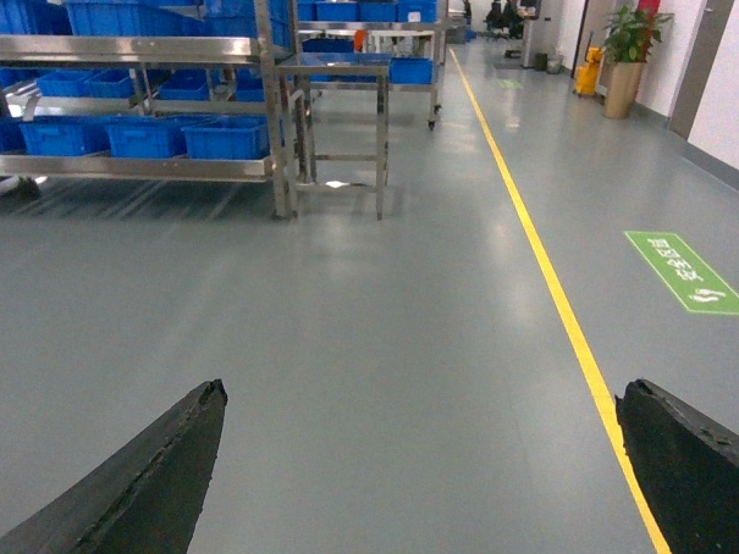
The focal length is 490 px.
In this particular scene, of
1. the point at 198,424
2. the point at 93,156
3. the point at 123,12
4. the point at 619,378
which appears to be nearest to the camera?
the point at 198,424

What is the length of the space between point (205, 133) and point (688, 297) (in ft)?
7.380

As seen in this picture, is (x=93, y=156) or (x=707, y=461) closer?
(x=707, y=461)

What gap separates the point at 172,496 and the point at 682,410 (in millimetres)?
89

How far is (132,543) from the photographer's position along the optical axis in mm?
67

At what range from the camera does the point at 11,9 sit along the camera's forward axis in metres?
2.130

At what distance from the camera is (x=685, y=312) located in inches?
74.12

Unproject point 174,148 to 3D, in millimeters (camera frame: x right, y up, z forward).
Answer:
(-985, 649, 2480)

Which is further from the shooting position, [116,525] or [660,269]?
[660,269]

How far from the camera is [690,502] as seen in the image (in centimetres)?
7.9

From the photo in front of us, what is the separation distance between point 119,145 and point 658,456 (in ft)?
9.094

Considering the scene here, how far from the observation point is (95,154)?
8.247ft

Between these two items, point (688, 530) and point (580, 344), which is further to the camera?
point (580, 344)

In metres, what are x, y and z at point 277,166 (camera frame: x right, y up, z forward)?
(-0.466, 0.560, 2.500)

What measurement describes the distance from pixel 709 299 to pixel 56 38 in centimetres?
295.8

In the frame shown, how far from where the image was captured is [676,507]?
8.3cm

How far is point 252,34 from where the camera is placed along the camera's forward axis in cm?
251.7

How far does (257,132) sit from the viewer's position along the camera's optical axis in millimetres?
2398

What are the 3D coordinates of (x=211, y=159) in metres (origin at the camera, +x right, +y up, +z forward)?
(-0.766, 0.573, 2.394)

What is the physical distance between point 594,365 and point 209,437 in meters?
1.723

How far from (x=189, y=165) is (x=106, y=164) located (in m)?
0.420

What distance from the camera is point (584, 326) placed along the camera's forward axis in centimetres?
180.0

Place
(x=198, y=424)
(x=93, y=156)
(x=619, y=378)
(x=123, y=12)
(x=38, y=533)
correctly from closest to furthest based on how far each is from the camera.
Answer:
(x=38, y=533) < (x=198, y=424) < (x=619, y=378) < (x=123, y=12) < (x=93, y=156)
